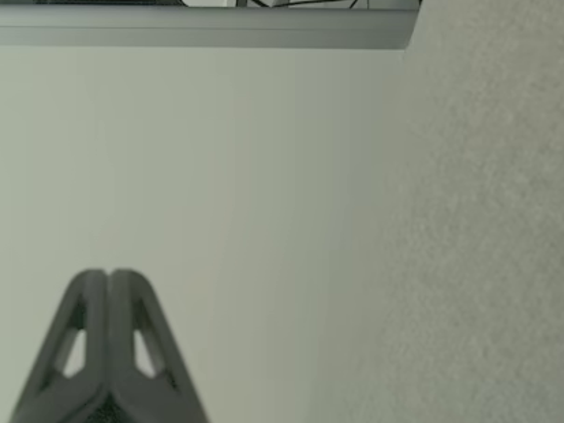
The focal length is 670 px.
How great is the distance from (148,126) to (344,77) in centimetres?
20.5

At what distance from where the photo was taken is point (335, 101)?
0.73m

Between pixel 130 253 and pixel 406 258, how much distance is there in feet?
1.62

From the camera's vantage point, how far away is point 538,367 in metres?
0.24

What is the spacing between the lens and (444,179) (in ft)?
1.05

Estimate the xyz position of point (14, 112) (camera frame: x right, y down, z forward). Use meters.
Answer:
(-0.278, -0.107, 0.672)

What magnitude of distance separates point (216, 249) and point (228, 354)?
0.18 m

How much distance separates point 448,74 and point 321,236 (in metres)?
0.50

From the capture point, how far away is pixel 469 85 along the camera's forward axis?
305 millimetres

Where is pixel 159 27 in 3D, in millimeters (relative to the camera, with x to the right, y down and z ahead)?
(-120, -181, 658)

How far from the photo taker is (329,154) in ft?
2.51

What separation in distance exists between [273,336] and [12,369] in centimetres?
36.0

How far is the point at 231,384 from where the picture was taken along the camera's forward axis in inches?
37.26

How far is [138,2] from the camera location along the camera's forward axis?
2.162 ft

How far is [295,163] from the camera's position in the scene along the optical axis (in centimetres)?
76.3

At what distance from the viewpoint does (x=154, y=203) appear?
762mm

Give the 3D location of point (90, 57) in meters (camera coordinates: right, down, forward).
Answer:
(-0.190, -0.156, 0.659)
